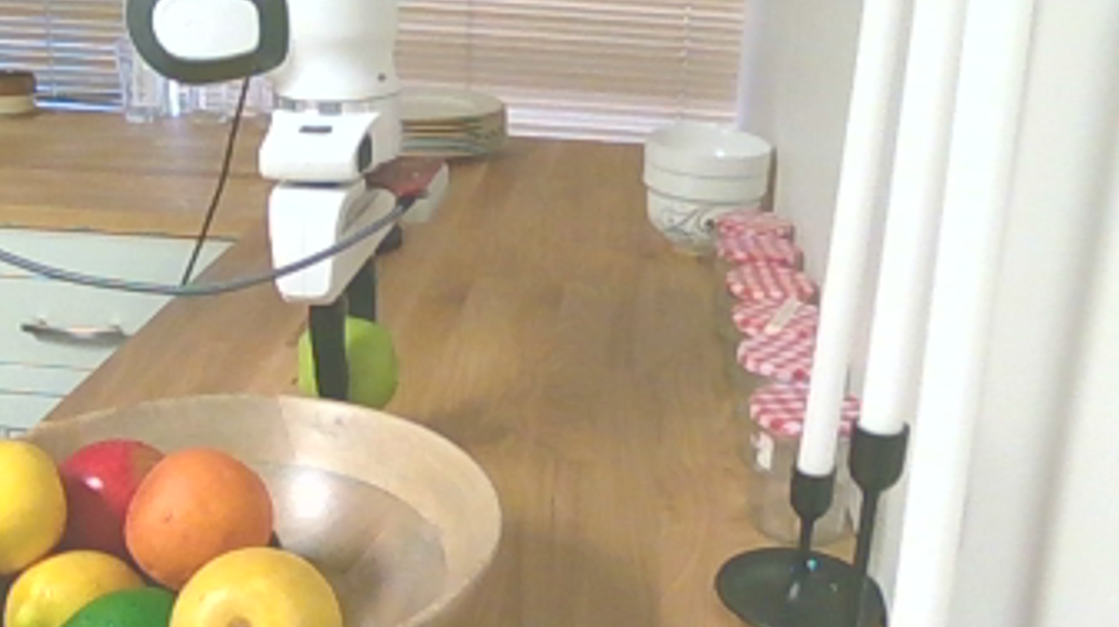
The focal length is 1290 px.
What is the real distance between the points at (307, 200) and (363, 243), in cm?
9.7
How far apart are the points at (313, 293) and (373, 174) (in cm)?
10.8
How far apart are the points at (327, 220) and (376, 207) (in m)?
0.13
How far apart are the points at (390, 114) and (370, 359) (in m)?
0.21
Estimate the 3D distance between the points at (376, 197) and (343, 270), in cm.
9.8
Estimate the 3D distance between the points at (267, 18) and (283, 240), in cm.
14.3
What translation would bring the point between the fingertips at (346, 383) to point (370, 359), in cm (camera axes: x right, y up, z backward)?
1.4, 1.6, -2.8
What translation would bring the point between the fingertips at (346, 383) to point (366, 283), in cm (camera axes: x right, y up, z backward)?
1.4, 7.5, -0.9
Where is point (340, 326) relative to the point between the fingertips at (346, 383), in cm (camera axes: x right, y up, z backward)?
0.5, 4.4, 6.8
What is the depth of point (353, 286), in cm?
97.7
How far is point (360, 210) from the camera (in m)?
0.91
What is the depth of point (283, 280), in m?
0.84
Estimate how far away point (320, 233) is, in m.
0.83
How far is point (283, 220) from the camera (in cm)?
83.0
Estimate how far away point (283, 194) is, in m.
0.83
